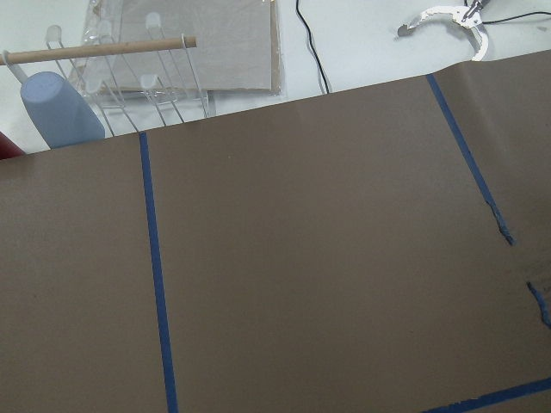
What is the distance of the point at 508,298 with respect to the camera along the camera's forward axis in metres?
0.44

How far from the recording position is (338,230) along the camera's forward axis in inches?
18.74

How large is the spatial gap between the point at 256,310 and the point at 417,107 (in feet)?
1.12

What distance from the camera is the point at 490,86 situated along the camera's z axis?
551 mm

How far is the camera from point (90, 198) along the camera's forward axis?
1.632ft

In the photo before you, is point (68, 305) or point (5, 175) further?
point (5, 175)

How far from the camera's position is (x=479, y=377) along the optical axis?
411 millimetres

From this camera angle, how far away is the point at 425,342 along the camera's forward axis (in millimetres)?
426

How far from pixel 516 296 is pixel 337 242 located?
0.674 feet

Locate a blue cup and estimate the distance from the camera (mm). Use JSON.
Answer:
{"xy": [59, 112], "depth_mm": 502}

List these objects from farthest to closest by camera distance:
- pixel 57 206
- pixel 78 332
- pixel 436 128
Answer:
pixel 436 128 → pixel 57 206 → pixel 78 332

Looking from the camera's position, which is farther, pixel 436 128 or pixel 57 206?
pixel 436 128

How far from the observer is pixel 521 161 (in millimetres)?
506

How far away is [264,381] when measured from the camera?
0.41 meters

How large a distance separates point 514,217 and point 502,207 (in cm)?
1.7

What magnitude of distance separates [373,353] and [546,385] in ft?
0.58

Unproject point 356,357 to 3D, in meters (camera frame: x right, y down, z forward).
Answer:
(0.085, 0.157, 0.422)

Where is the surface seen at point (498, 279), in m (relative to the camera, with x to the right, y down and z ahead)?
(0.251, 0.079, 0.450)
